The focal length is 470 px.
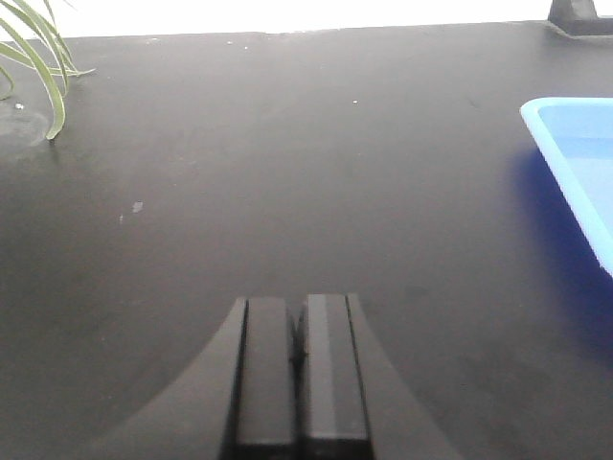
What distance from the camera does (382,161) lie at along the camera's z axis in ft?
1.394

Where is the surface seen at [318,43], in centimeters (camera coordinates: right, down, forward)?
(3.2, -24.2, 69.5)

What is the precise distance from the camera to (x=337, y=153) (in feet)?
1.444

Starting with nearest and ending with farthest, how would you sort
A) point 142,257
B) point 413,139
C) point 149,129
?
point 142,257, point 413,139, point 149,129

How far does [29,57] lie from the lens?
517 millimetres

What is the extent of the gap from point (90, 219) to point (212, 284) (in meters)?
0.131

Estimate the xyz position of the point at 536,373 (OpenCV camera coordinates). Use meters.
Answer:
(0.125, 0.085, 0.248)

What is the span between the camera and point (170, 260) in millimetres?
332

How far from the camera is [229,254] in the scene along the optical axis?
13.15 inches

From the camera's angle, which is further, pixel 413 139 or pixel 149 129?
pixel 149 129

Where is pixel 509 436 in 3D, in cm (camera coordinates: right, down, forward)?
(9.9, 10.6, 22.2)

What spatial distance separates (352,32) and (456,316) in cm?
56.4

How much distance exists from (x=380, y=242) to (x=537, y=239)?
0.354ft

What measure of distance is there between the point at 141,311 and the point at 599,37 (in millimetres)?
698

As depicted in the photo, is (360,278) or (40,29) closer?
(360,278)

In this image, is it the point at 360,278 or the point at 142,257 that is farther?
the point at 142,257

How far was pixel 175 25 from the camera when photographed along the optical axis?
0.778m

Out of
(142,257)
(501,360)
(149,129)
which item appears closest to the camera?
(501,360)

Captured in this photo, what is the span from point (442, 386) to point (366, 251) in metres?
0.109

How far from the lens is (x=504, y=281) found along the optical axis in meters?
0.301

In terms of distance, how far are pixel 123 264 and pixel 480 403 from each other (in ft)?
0.786

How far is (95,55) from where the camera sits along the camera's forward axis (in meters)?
0.700

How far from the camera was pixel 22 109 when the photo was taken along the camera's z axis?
553mm
